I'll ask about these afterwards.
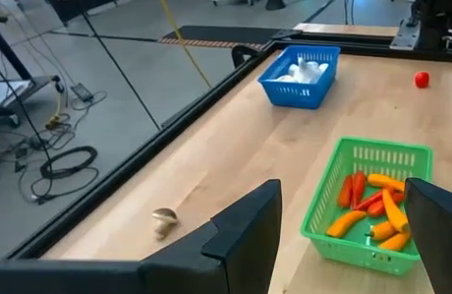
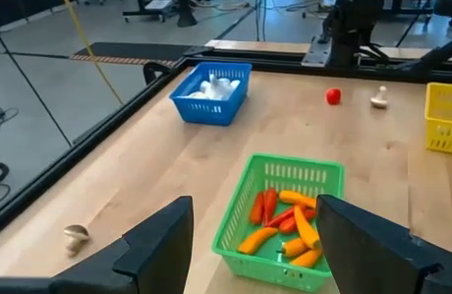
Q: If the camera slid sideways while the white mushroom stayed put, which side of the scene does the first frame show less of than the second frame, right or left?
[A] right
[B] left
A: A
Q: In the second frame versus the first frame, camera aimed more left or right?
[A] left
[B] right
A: B
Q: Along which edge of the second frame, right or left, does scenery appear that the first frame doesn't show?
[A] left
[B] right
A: B
